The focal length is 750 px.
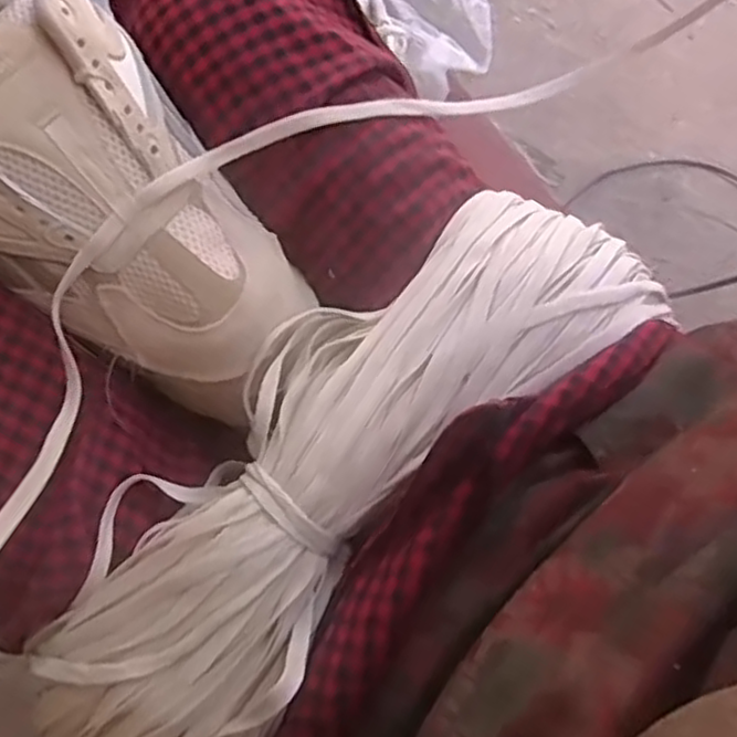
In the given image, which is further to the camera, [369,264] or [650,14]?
[650,14]

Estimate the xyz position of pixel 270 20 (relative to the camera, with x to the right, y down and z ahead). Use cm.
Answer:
(-4.9, -17.1, 36.2)

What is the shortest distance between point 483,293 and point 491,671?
163 millimetres

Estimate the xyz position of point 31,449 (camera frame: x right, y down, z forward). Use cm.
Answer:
(-15.4, 3.7, 33.4)

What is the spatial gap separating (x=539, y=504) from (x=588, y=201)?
613 millimetres

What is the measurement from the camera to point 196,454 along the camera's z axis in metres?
0.385

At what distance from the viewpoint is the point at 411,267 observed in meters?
0.375

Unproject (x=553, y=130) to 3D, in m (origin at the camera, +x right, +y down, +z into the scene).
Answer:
(0.207, -0.269, 0.859)

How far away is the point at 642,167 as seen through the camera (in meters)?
0.873

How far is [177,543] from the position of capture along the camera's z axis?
31.6 centimetres

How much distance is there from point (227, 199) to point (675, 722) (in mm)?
288

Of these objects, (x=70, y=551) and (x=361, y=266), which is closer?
(x=70, y=551)

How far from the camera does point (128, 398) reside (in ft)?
1.232

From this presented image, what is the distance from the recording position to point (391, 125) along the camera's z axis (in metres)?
0.377

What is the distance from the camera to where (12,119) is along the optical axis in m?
0.307

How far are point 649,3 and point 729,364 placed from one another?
773 millimetres

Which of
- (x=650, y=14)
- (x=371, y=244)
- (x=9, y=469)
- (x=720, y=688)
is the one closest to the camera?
(x=720, y=688)

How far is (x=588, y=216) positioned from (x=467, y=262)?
0.542 metres

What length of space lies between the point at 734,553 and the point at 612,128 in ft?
2.507

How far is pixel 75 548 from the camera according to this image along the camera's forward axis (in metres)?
0.325

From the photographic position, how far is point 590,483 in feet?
1.039

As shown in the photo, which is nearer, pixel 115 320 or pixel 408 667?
pixel 408 667

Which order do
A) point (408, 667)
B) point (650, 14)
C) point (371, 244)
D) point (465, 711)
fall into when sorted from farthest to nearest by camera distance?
point (650, 14), point (371, 244), point (408, 667), point (465, 711)
